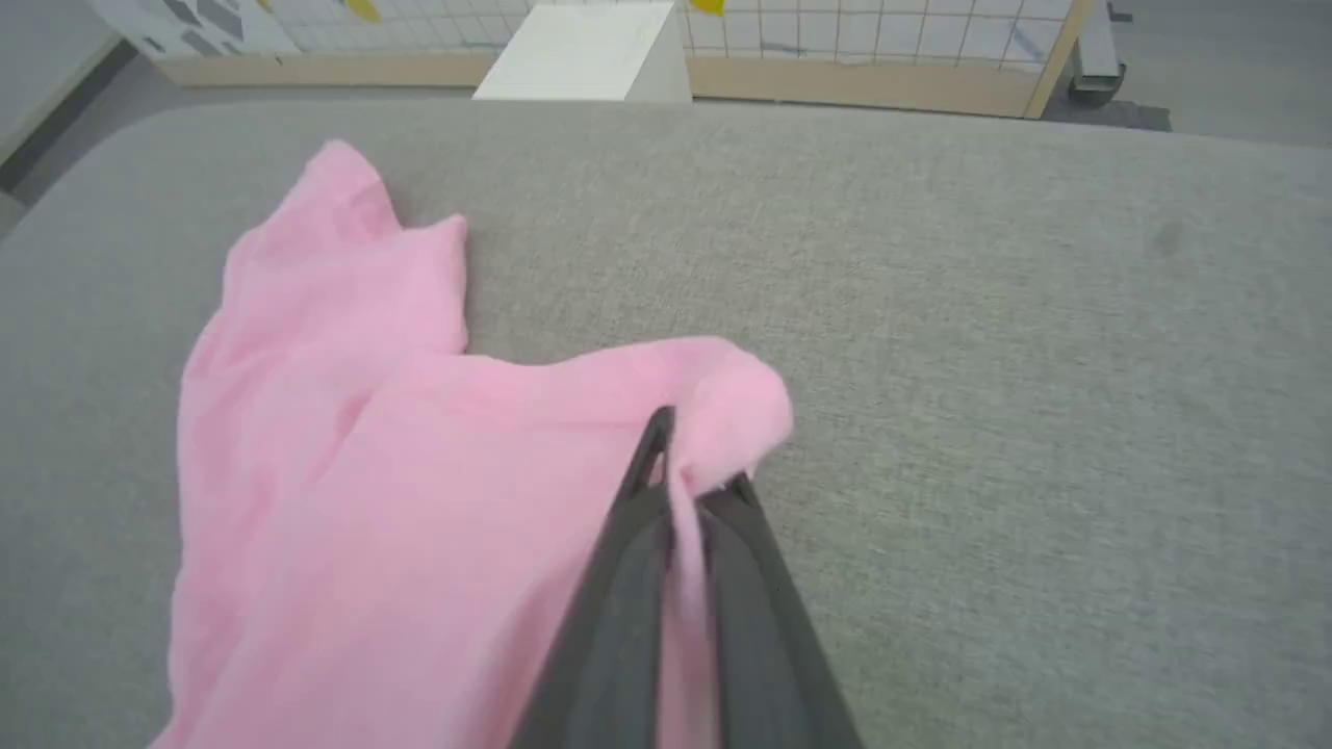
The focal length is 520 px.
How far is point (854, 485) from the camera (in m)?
0.149
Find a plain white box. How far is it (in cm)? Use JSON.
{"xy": [584, 52], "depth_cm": 66.1}
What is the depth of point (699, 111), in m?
0.250
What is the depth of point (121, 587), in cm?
18.4
